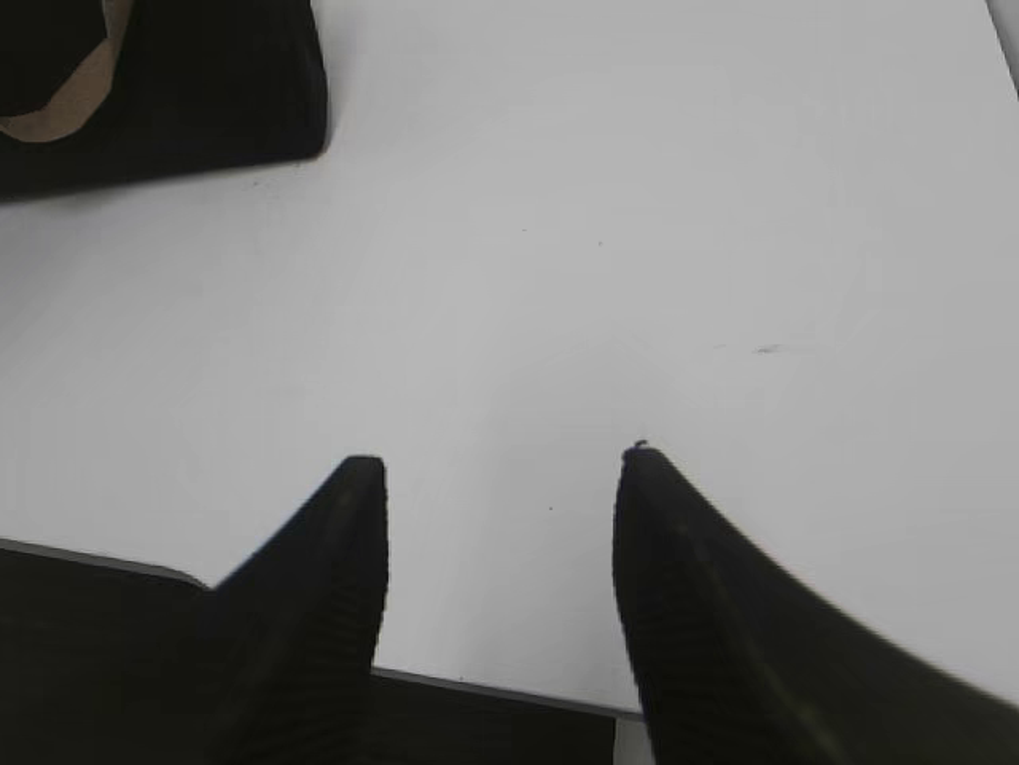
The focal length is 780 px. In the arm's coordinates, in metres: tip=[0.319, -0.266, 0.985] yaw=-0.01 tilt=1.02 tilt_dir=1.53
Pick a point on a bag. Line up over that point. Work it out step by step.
Bag: at (177, 82)
Spot straight below the gripper: (474, 730)
Offset right in the picture ≈ -0.143 m
Offset up in the picture ≈ 0.271 m
Picture right, in the arm's axes = (cos(yaw), sin(yaw)) = (cos(-0.01), sin(-0.01)) = (1.000, -0.010)
Picture up, in the arm's axes = (-sin(yaw), cos(yaw)) = (0.010, 1.000)
Move = offset right × picture right + offset up × picture up = -0.143 × (1.000, -0.010) + 0.271 × (0.010, 1.000) = (-0.140, 0.272) m
Target = tip + move = (0.319, -0.266) + (-0.140, 0.272) = (0.179, 0.006) m
Length of the move = √((-0.140)² + 0.272²) = 0.306 m
Lined up to begin with (within 0.02 m)? 0.306 ≥ 0.02, so no
